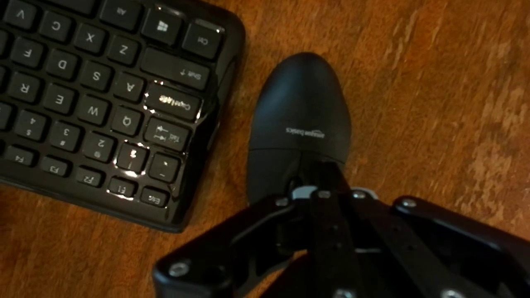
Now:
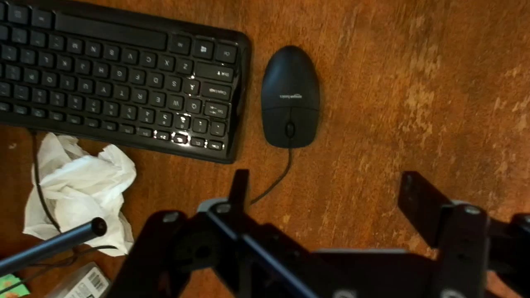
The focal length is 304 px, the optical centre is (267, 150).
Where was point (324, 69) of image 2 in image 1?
[356, 97]
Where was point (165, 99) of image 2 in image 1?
[73, 101]
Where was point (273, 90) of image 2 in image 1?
[275, 117]
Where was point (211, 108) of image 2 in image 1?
[158, 130]
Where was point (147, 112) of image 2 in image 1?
[33, 120]
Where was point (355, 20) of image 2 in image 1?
[412, 30]
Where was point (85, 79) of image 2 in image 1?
out of view
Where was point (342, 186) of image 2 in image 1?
hidden
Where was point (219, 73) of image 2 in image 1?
[184, 71]
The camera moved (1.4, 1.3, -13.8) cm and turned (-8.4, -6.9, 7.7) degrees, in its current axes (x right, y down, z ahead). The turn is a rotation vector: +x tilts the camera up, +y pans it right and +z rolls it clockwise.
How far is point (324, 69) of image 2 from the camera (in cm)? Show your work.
Same point in image 1: (356, 97)
Lens distortion: small
With the camera's turn undone = (356, 97) rotated by (8.4, 6.9, -7.7) degrees = (390, 31)
Parallax in x = 390 − 324 = 66 px
Pixels from centre = 390 − 267 = 123 px
Depth = (focal length × move right − pixels from centre × move ahead) / parallax = (304 × 1.4 − 123 × (-13.8)) / 66 = (425.6 − (-1697.4)) / 66 = 2123 / 66 = 32.2 cm
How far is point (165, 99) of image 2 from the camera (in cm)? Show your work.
Same point in image 1: (73, 101)
Lens distortion: small
With the camera's turn undone = (73, 101) rotated by (8.4, 6.9, -7.7) degrees = (109, 82)
Parallax in x = 109 − 165 = -56 px
Pixels from centre = 109 − 267 = -158 px
Depth = (focal length × move right − pixels from centre × move ahead) / parallax = (304 × 1.4 − (-158) × (-13.8)) / (-56) = (425.6 − 2180.4) / (-56) = -1754.8 / (-56) = 31.3 cm
